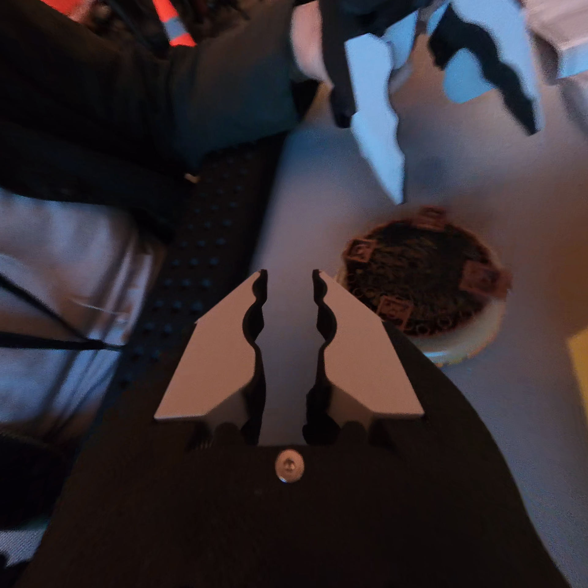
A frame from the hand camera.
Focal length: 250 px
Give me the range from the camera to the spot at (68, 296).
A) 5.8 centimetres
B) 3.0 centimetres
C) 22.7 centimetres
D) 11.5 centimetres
C) 22.7 centimetres
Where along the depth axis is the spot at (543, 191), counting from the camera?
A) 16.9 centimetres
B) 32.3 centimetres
A) 16.9 centimetres
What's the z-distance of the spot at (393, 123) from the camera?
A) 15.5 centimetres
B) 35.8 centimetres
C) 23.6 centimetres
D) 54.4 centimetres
A) 15.5 centimetres
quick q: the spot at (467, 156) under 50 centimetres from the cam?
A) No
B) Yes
B) Yes
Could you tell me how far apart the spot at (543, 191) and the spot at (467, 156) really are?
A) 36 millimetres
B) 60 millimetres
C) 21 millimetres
B) 60 millimetres
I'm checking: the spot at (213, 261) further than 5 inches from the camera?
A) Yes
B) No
A) Yes
